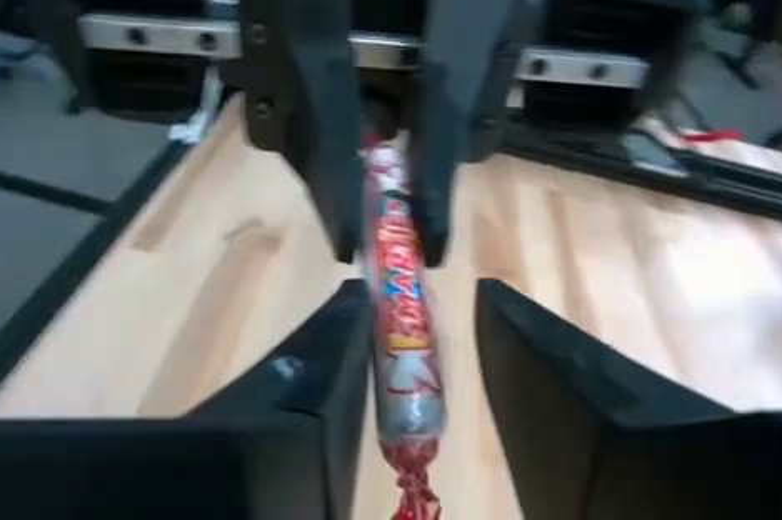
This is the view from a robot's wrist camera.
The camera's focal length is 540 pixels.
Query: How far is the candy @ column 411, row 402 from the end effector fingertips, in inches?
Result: 1.0 in
